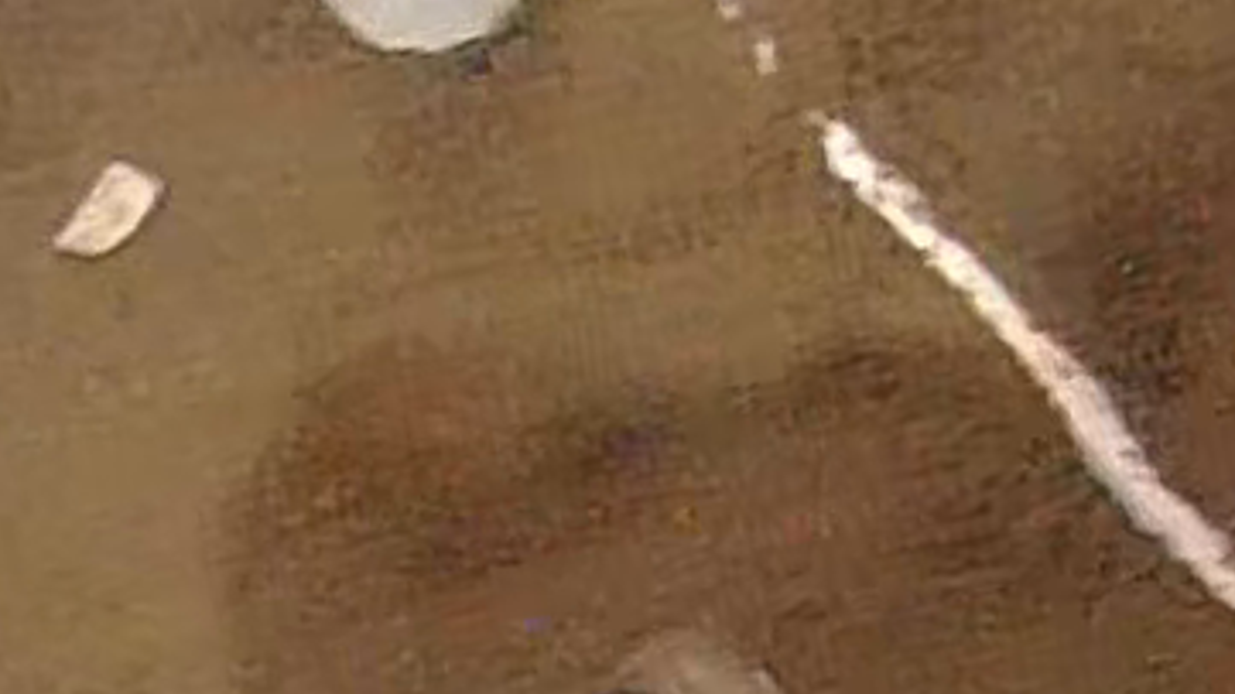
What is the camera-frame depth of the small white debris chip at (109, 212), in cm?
87.7
